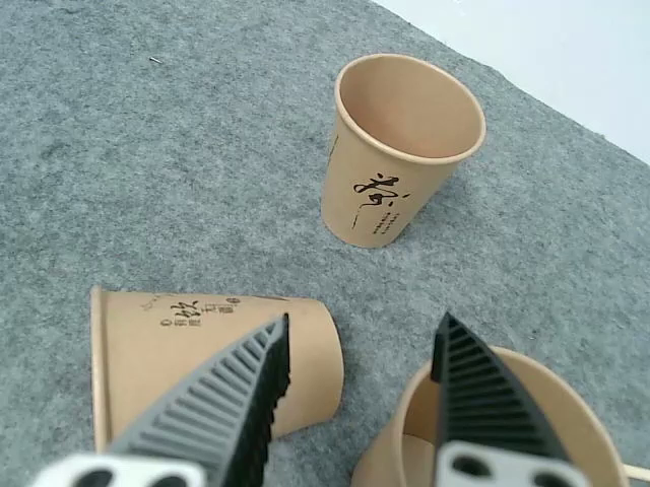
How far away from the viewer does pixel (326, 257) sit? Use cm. 26.0 centimeters
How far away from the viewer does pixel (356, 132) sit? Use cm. 20.0 centimeters
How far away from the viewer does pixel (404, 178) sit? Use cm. 20.7 centimeters
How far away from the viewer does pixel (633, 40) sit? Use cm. 35.4 centimeters
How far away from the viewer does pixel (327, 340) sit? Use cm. 20.0 centimeters
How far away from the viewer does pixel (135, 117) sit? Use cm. 29.4 centimeters
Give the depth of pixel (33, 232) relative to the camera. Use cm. 23.7 centimeters
